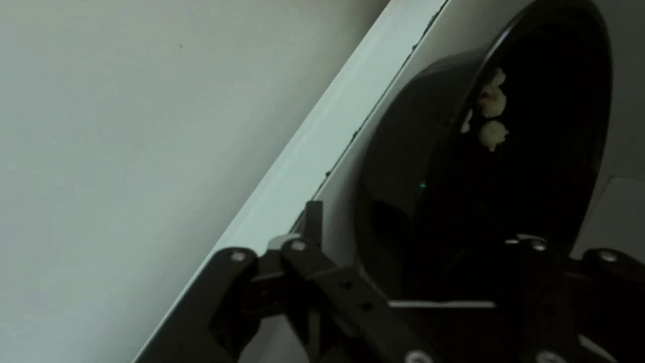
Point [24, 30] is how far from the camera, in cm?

about 13.0 centimetres

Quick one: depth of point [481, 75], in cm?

about 12.5 centimetres

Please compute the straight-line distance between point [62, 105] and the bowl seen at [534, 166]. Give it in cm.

about 24.2 centimetres

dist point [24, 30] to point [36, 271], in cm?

about 9.4 centimetres

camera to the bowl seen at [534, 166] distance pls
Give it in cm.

about 22.2 centimetres

